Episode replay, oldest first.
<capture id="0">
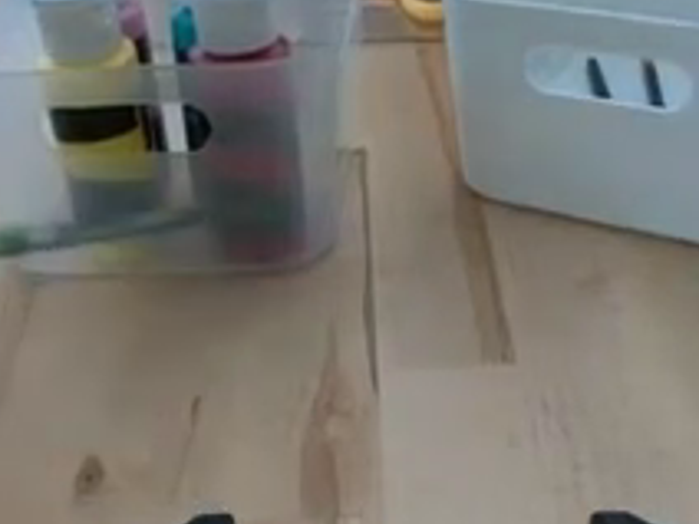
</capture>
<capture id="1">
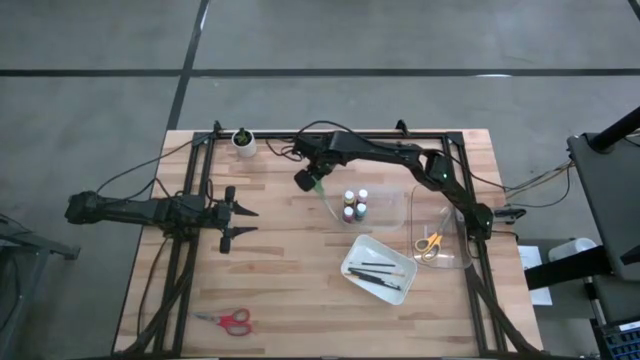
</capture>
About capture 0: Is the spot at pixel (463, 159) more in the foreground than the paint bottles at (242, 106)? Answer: No
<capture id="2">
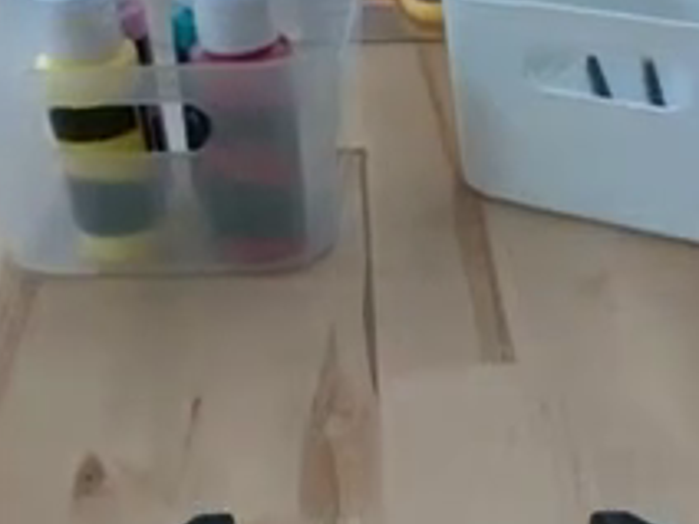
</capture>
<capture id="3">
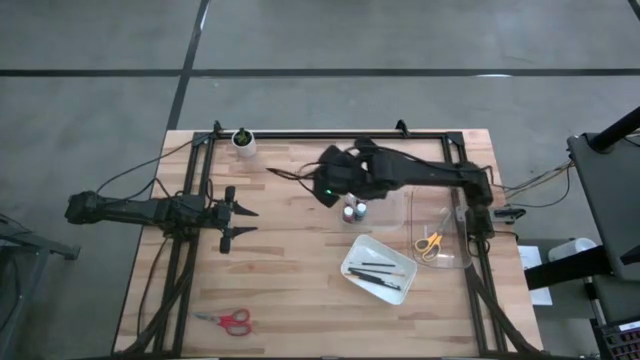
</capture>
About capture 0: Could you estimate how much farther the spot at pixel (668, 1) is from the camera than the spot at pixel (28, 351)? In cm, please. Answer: ~17.2 centimeters
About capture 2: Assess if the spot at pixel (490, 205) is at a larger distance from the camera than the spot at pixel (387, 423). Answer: Yes
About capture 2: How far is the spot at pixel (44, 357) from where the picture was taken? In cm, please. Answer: ~35.2 centimeters
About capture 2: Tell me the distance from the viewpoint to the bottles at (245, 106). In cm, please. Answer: ~35.1 centimeters
